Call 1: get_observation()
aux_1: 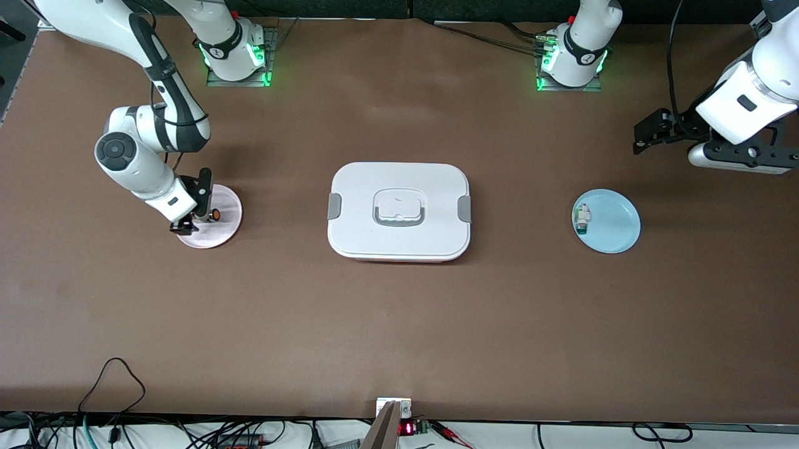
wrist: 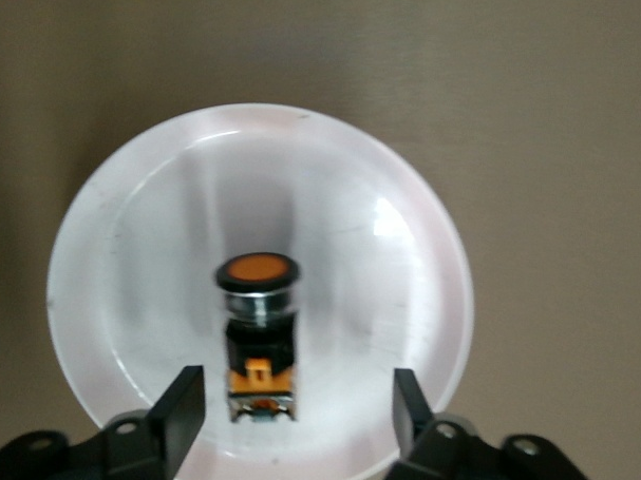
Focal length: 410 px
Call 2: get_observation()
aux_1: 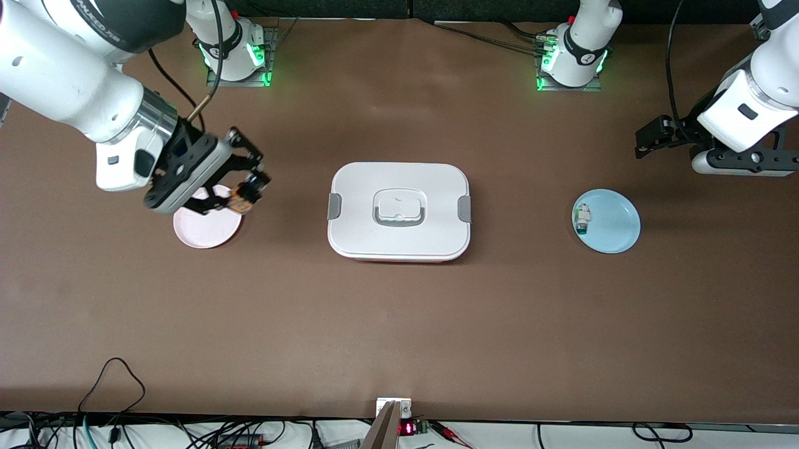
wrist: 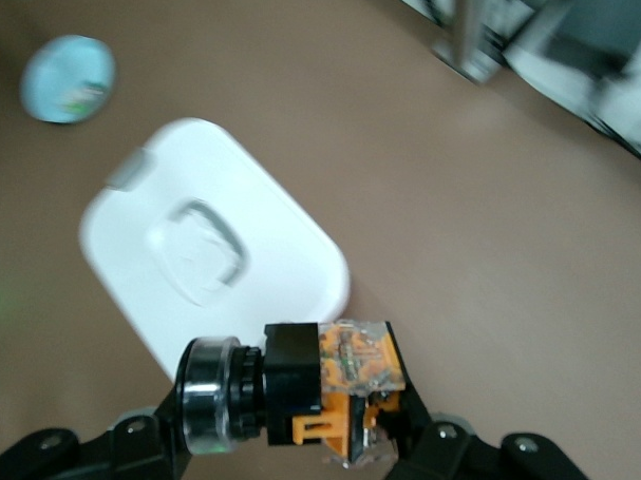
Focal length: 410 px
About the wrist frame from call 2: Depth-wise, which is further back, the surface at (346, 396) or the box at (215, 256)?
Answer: My answer is the box at (215, 256).
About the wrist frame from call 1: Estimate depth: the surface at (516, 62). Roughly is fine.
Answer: Maybe 174 mm.
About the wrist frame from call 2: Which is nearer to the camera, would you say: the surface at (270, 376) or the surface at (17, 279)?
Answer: Pretty sure it's the surface at (270, 376).
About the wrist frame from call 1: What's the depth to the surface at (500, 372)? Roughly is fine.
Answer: I'd say 207 mm.
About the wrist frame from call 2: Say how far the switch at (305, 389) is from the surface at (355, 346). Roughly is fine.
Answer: Approximately 24 mm.
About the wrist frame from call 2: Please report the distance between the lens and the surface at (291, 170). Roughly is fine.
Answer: Depth: 649 mm.
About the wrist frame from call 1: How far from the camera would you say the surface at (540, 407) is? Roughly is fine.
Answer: 212 mm, roughly.
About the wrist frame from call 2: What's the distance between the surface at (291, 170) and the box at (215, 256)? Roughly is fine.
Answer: Looks like 226 mm.
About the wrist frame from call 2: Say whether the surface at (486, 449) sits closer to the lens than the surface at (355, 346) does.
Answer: Yep
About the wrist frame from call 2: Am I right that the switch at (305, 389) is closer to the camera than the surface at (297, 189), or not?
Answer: Yep
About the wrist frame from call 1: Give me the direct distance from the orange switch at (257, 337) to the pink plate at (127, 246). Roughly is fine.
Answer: approx 77 mm
